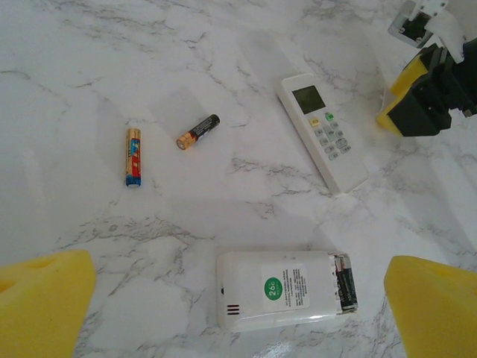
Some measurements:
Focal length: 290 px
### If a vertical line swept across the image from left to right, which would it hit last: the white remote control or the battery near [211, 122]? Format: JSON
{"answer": "the white remote control"}

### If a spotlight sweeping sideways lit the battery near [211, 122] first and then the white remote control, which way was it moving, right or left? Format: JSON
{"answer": "right"}

